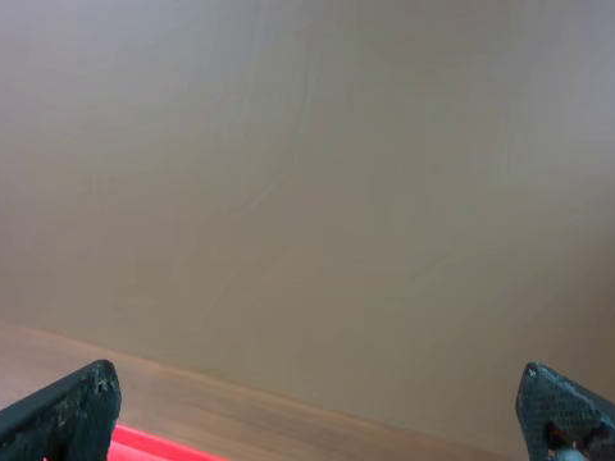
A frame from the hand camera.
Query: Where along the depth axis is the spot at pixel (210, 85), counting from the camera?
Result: approximately 64.5 cm
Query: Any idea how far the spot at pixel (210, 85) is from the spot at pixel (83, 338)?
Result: approximately 49.9 cm
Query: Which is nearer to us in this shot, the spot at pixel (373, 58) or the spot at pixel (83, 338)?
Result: the spot at pixel (373, 58)
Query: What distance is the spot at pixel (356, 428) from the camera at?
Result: approximately 61.9 cm
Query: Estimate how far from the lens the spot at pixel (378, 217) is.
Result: approximately 61.0 cm
